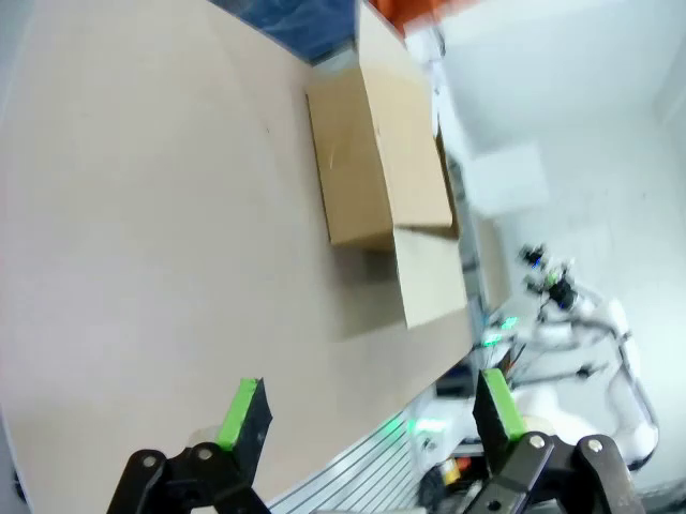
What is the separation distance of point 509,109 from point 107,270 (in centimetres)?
305.4

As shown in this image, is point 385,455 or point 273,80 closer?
point 273,80

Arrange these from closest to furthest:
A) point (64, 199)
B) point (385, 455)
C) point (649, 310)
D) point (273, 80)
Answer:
point (64, 199)
point (273, 80)
point (385, 455)
point (649, 310)

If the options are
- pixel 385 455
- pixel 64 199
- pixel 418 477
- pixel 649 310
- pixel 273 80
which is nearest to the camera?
pixel 64 199

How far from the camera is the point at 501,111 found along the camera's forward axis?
8.778ft

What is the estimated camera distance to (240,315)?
1.241 ft

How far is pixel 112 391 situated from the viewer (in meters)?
0.244

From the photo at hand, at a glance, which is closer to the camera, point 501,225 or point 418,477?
point 418,477

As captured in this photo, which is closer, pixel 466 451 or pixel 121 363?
pixel 121 363

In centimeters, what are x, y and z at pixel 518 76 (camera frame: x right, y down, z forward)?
(113.7, -121.1, 215.3)

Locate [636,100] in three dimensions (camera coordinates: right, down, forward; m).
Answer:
(2.547, -1.418, 2.481)

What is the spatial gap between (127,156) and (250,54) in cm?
26.2

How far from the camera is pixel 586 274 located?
2.994 metres

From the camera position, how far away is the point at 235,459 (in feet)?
0.319

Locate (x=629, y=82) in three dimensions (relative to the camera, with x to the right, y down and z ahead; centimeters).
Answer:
(222.5, -139.9, 219.8)

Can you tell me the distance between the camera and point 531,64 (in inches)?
79.20

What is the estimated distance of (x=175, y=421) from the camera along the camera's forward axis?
0.286 meters

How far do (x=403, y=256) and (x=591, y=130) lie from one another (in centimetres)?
353.1

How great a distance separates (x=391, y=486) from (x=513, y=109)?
9.203 feet

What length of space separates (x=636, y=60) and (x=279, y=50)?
275.3cm

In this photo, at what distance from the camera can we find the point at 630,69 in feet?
6.564

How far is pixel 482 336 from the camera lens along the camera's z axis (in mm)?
1970

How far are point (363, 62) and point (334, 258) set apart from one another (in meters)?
0.292
